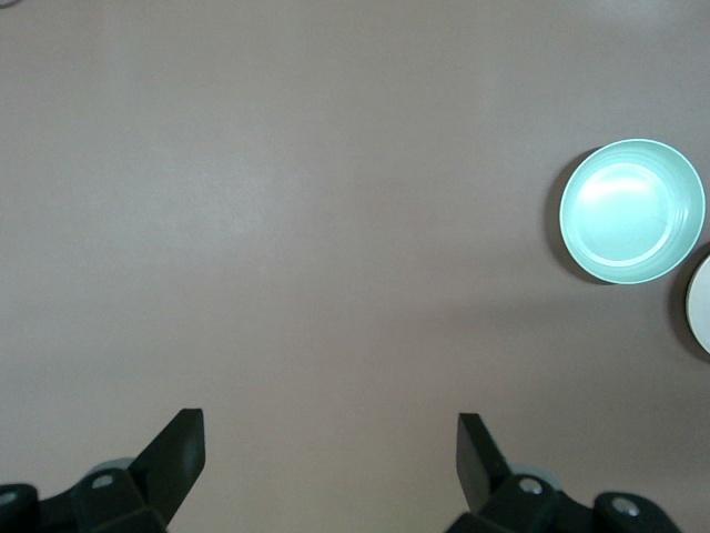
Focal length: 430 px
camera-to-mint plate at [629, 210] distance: 23.8 inches
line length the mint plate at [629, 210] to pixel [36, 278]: 34.3 inches
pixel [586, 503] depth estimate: 25.9 inches
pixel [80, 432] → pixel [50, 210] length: 13.5 inches
